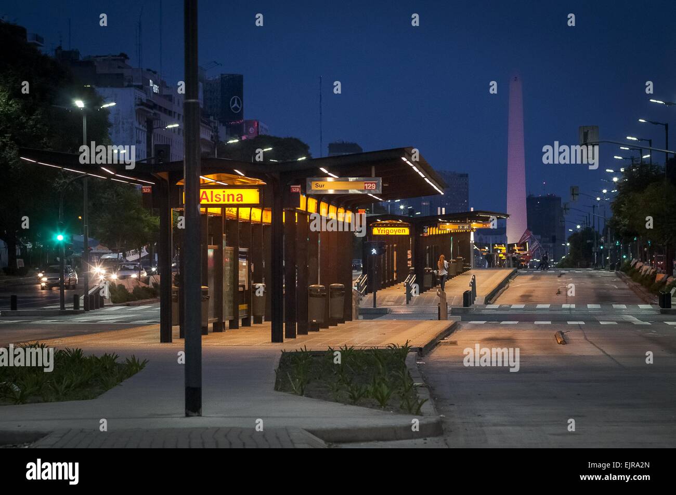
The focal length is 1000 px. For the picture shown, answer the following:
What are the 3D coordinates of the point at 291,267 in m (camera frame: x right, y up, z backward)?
(-1.13, -0.49, -24.59)

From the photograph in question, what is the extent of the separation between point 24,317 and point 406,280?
19346mm

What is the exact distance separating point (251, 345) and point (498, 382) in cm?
739

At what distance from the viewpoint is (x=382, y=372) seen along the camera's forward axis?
1567cm

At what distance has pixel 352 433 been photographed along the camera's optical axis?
10633 mm

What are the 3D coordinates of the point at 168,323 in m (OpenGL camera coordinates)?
(-3.97, -1.79, -23.36)

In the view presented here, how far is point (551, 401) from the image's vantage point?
46.2 feet

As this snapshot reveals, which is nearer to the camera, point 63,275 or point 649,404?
point 649,404

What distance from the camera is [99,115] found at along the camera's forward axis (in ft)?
229

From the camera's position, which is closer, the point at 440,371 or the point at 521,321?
the point at 440,371

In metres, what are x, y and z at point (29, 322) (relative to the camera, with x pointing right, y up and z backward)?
(-11.13, -2.72, -36.03)

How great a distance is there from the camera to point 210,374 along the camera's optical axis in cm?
1612

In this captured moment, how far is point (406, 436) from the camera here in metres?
10.9

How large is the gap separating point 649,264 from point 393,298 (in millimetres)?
37398

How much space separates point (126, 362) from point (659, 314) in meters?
26.8

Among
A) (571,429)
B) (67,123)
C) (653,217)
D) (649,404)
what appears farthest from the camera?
(67,123)

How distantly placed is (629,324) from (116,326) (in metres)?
17.0

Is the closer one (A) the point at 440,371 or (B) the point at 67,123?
(A) the point at 440,371

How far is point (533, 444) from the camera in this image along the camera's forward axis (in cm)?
1053

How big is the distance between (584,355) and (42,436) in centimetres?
1410

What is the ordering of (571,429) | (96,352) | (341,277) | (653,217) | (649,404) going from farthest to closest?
1. (653,217)
2. (341,277)
3. (96,352)
4. (649,404)
5. (571,429)

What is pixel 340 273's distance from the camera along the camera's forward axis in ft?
101

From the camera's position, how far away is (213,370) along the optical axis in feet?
55.4
